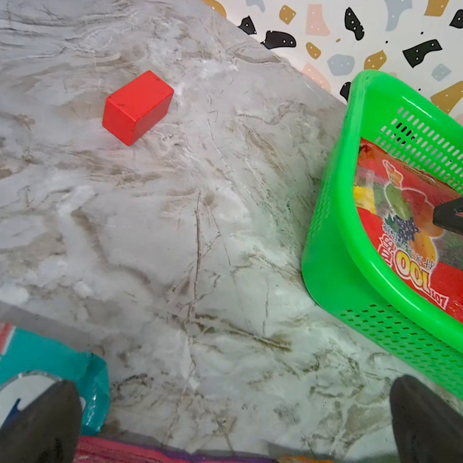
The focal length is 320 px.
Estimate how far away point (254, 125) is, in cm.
35.2
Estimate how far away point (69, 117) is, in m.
0.252
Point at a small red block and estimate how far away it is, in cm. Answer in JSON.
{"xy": [139, 104], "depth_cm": 25.3}
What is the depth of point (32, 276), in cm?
18.7
